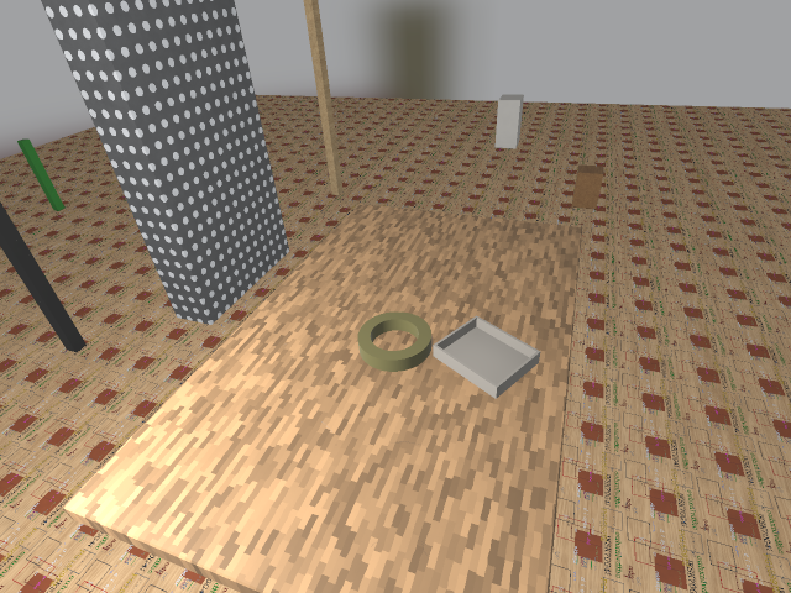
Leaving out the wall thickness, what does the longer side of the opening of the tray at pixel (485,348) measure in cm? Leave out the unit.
11
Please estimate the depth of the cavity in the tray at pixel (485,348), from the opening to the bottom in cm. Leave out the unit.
2
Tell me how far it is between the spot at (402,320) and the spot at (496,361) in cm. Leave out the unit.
16
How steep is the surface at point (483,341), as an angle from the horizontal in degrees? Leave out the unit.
0
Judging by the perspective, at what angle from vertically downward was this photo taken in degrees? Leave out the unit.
54
